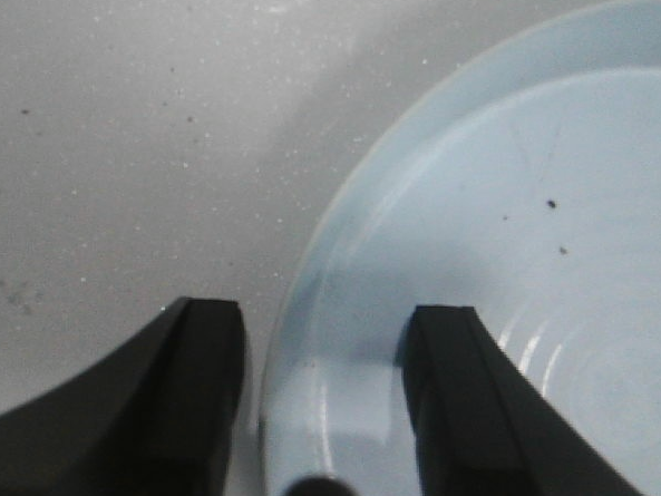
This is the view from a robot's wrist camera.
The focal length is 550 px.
Depth to the spot at [342, 317], please.
[a] 4.0 centimetres
[b] 7.3 centimetres
[c] 13.0 centimetres
[d] 2.3 centimetres
=> [c]
I'd like the distance from the camera to the spot at [276, 85].
[a] 12.4 centimetres
[b] 7.5 centimetres
[c] 4.6 centimetres
[d] 2.8 centimetres
=> [a]
Is the gap between the camera and the spot at [488, 365] smaller than 20 centimetres?
[a] No
[b] Yes
=> [b]
Camera-to-spot at [237, 230] range?
[a] 6.2 centimetres
[b] 12.7 centimetres
=> [b]
What's the camera's distance to the spot at [311, 312]?
[a] 19.5 centimetres
[b] 12.9 centimetres
=> [b]
does the spot at [623, 396] exceed 7.3 centimetres in distance from the camera
[a] No
[b] Yes
=> [b]
